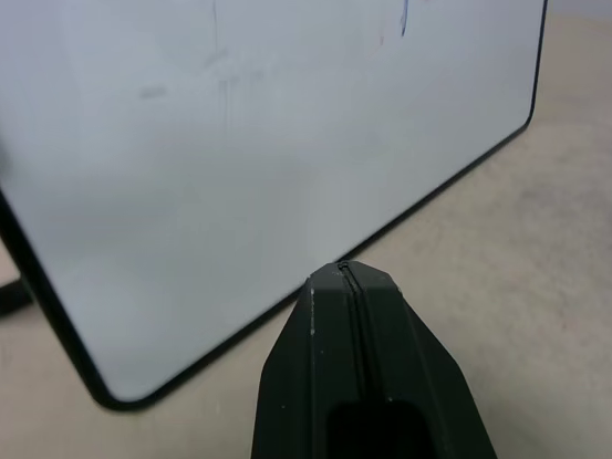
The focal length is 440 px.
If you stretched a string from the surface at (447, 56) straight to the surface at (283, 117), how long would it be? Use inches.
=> About 4 in.
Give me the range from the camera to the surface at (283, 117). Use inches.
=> About 5 in.
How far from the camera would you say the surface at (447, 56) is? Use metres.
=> About 0.19 m.
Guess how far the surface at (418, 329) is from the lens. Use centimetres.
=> About 7 cm.
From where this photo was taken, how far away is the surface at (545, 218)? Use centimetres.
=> About 20 cm.
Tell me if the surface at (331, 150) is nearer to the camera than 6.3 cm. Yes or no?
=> No.
